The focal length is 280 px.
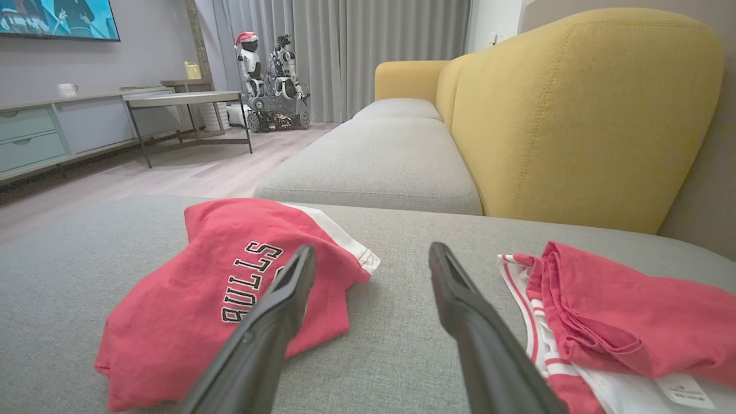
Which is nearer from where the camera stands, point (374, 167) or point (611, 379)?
point (611, 379)

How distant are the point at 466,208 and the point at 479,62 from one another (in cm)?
64.2

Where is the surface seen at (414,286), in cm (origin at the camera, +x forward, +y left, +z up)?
(27.5, -4.5, -5.4)

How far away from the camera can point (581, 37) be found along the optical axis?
0.423m

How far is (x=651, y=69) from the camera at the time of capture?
403 millimetres

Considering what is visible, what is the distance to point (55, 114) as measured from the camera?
163.1cm

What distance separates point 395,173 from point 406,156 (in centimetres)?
12.1

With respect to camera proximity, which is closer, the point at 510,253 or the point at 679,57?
the point at 510,253

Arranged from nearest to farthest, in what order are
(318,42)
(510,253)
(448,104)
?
(510,253) < (448,104) < (318,42)

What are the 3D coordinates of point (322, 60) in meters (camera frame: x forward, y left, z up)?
(3.445, 0.559, 2.087)

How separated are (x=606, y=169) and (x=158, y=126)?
2.996m

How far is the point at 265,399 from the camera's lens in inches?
2.55

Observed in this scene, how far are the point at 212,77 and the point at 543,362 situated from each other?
4.109 metres

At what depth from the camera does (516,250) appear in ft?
1.096

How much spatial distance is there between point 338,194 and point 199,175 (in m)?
1.610

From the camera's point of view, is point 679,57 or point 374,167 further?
point 374,167

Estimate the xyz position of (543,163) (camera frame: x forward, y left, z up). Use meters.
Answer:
(0.500, -0.312, 0.120)

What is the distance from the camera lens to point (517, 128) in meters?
0.522

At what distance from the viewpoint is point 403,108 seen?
6.313ft

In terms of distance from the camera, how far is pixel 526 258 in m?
0.256

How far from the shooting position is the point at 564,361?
190 millimetres

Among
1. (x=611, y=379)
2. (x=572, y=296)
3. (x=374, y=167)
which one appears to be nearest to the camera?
(x=611, y=379)

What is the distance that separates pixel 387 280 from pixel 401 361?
3.44 inches
